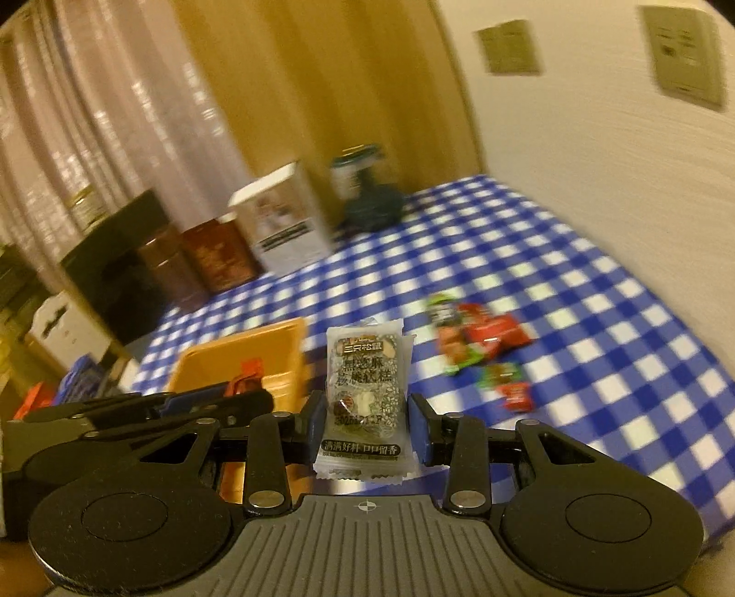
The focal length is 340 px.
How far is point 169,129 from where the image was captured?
3.991ft

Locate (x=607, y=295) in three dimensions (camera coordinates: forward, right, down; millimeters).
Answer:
(344, 295, -27)

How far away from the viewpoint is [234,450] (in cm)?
8.4

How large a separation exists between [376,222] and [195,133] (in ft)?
3.968

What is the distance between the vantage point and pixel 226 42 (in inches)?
18.91

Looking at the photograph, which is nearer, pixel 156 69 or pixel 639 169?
pixel 639 169

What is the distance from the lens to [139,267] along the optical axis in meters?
0.812

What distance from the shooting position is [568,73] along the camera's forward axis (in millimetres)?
292

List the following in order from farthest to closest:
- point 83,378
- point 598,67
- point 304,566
point 83,378 → point 598,67 → point 304,566

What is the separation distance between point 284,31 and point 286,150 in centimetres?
26.8

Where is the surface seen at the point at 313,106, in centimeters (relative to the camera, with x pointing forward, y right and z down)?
(60.2, -10.9, -43.3)

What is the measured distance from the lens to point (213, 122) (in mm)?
1243

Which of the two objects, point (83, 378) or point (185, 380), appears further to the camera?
point (83, 378)

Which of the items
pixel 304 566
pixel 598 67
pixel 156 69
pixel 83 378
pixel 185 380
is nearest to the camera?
pixel 304 566

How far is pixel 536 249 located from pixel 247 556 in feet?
1.699

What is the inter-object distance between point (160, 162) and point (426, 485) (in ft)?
5.638

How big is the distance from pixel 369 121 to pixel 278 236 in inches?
12.24

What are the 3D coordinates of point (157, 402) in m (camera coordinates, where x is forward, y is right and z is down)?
(0.170, -0.122, 0.050)

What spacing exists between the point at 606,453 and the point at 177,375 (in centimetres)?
51.5

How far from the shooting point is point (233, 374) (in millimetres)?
464

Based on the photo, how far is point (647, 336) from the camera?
0.280 m

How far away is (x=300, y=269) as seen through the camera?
2.197 ft

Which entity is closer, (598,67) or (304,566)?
(304,566)
